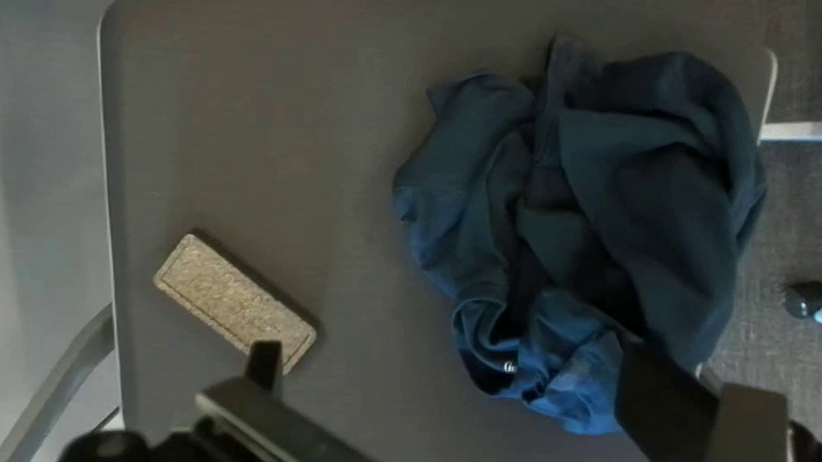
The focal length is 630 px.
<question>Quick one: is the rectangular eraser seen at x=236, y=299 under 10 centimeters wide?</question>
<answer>yep</answer>
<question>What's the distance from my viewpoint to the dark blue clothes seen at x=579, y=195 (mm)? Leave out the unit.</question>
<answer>417</answer>
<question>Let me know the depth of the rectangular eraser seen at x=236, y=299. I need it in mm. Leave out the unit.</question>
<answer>488</answer>
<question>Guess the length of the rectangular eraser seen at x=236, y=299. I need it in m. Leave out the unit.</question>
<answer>0.130</answer>
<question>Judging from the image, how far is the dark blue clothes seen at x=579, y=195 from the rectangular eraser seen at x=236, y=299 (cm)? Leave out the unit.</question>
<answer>25.9</answer>
